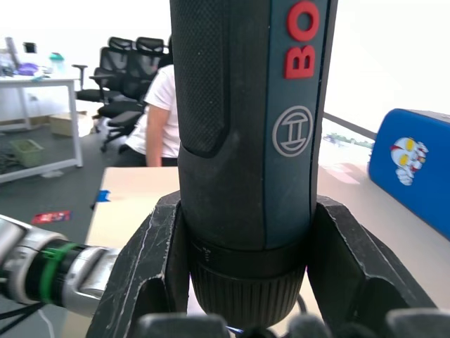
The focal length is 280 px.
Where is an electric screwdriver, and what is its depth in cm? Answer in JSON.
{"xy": [254, 56], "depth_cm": 5.4}
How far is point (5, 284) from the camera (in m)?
0.24
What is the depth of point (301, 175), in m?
0.06
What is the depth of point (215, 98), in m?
0.06
